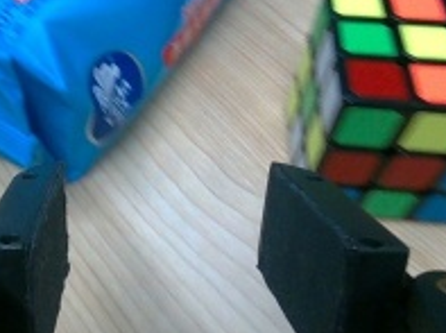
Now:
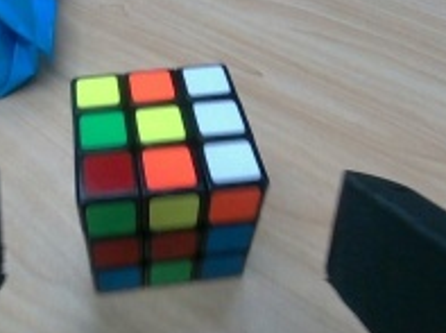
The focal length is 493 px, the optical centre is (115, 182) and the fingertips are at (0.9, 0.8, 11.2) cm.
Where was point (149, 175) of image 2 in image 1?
[422, 89]
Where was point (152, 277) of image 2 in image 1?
[368, 207]
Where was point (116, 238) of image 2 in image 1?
[359, 151]
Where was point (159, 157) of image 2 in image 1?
[433, 73]
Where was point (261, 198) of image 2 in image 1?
out of view
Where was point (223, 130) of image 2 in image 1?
out of view
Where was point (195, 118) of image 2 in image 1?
out of view
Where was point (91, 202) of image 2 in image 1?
[353, 105]
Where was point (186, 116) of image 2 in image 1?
out of view
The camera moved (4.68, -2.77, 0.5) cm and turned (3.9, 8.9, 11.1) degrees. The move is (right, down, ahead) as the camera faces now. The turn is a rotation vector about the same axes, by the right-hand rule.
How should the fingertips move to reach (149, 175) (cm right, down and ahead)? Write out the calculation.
In image 1: (422, 89)
Lens distortion: small
Without the rotation = (422, 89) rotated by (-3.9, -8.9, -11.1) degrees = (304, 84)
Parallax in x = 304 - 149 = 155 px
Pixels from centre = 304 - 115 = 189 px
Depth = (focal length · move right - pixels from centre · move ahead) / parallax = (493 · 4.68 - 189 · 0.5) / 155 = (2307.24 - 94.5) / 155 = 2212.74 / 155 = 14.3 cm
Right of the camera = (x - centre x) · depth / focal length = (149 - 115) · 14.3 / 493 = 1.0 cm
Down from the camera = (y - centre y) · depth / focal length = (175 - 182) · 14.3 / 493 = -0.2 cm
From the fingertips = (right, down, depth) - fingertips = (1.0, -0.2, 14.3) - (0.9, 0.8, 11.2) = (0.1, -1.0, 3.1) cm
If I closed now, would that point be between the fingertips? no
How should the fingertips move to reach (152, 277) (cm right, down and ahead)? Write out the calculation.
In image 1: (368, 207)
Lens distortion: small
Without the rotation = (368, 207) rotated by (-3.9, -8.9, -11.1) degrees = (282, 199)
Parallax in x = 282 - 152 = 130 px
Pixels from centre = 282 - 115 = 167 px
Depth = (focal length · move right - pixels from centre · move ahead) / parallax = (493 · 4.68 - 167 · 0.5) / 130 = (2307.24 - 83.5) / 130 = 2223.74 / 130 = 17.1 cm
Right of the camera = (x - centre x) · depth / focal length = (152 - 115) · 17.1 / 493 = 1.3 cm
Down from the camera = (y - centre y) · depth / focal length = (277 - 182) · 17.1 / 493 = 3.3 cm
From the fingertips = (right, down, depth) - fingertips = (1.3, 3.3, 17.1) - (0.9, 0.8, 11.2) = (0.4, 2.5, 5.9) cm
If I closed now, would that point be between the fingertips? no
